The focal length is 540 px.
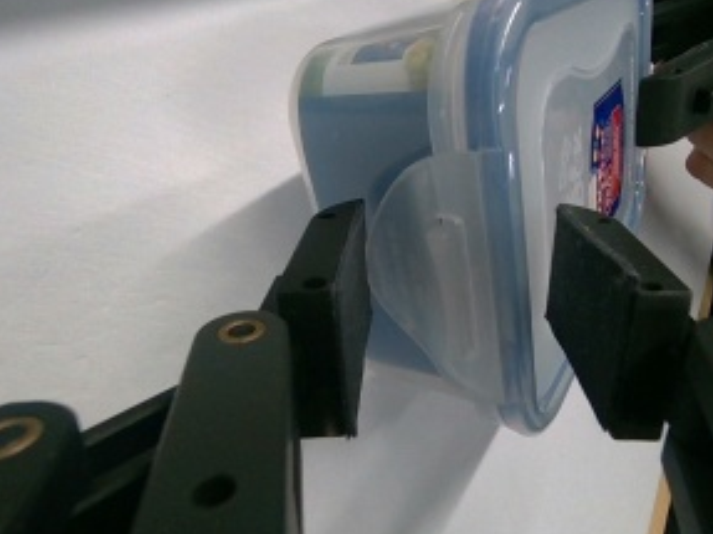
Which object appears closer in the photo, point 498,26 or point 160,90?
point 498,26

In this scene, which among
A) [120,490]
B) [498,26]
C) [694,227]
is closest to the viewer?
[120,490]

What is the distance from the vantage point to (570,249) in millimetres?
92

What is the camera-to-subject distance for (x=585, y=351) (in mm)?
87

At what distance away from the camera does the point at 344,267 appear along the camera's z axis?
8.8 centimetres

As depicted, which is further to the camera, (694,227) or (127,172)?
(694,227)

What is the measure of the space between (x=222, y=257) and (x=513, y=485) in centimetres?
10.5

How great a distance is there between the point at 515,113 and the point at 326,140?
4.0 cm

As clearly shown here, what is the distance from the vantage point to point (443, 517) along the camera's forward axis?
0.454ft

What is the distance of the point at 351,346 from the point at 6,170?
0.265 feet

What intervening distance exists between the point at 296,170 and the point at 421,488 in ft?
0.30

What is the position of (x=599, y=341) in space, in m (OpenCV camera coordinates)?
(0.038, 0.012, 0.081)

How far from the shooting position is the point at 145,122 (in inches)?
5.39

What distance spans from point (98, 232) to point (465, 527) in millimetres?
115

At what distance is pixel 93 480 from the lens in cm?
6.7

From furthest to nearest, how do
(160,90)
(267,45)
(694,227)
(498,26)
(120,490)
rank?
(694,227) > (267,45) > (160,90) > (498,26) > (120,490)

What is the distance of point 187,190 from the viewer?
0.14m

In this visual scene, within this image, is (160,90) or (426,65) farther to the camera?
(160,90)

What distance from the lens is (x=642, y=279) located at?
71mm

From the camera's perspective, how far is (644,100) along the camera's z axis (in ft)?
0.51

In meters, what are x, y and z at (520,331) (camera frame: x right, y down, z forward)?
(0.031, 0.012, 0.100)

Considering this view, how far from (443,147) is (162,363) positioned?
0.07 meters

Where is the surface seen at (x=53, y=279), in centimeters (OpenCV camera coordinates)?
(-5.8, 0.2, 11.3)
